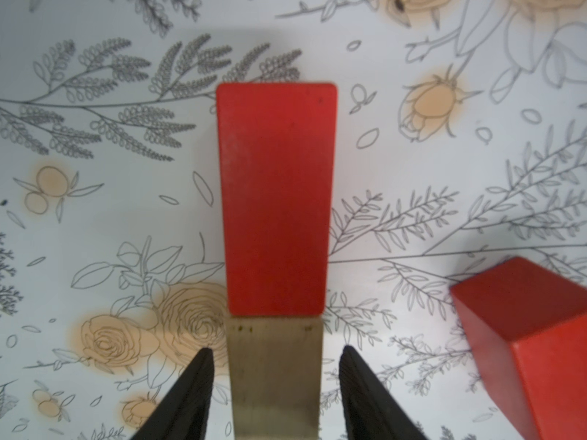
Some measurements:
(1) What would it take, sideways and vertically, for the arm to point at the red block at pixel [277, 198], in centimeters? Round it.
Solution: 0 right; 6 up
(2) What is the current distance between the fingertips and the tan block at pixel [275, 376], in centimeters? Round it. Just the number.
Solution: 2
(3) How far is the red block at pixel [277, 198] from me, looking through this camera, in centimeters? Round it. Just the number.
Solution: 6
